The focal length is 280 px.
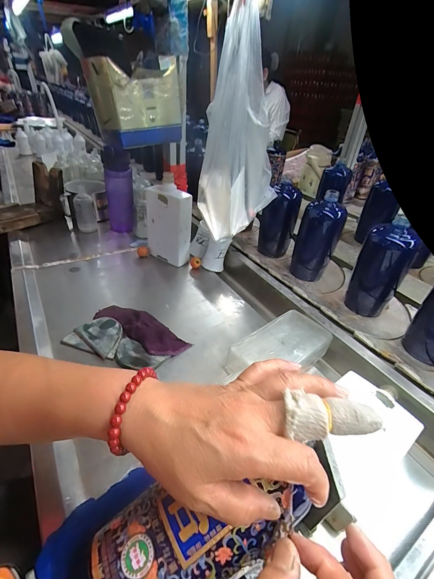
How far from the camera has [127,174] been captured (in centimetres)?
74.5

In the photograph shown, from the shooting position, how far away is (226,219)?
1.612 ft

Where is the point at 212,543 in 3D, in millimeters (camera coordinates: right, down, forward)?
(-3, 170, 186)

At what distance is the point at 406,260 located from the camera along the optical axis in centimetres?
51.4

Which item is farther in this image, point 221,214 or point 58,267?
point 58,267

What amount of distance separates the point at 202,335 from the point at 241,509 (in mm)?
359

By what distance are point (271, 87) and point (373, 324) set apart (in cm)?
206.8

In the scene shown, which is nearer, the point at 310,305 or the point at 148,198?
the point at 310,305

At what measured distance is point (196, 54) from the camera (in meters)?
1.60

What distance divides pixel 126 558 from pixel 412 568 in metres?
0.27

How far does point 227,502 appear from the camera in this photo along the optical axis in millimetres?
170

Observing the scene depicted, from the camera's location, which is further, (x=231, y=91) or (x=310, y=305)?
(x=310, y=305)

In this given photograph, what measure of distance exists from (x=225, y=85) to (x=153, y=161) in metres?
0.99

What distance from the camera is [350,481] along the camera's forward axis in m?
0.31

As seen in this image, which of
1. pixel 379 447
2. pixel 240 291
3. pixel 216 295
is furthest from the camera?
pixel 240 291

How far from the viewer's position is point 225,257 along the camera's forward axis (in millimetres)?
713

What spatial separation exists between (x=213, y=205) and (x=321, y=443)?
38.9 cm

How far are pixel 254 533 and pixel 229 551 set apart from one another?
20 mm

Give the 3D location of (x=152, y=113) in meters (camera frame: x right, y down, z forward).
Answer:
(-0.126, -0.342, 0.546)

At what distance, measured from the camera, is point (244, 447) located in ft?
0.55

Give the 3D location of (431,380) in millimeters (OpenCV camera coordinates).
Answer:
(332, 142, 451)

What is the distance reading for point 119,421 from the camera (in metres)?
0.18

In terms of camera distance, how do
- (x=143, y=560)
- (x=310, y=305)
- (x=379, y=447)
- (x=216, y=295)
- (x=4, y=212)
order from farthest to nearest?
1. (x=4, y=212)
2. (x=216, y=295)
3. (x=310, y=305)
4. (x=379, y=447)
5. (x=143, y=560)
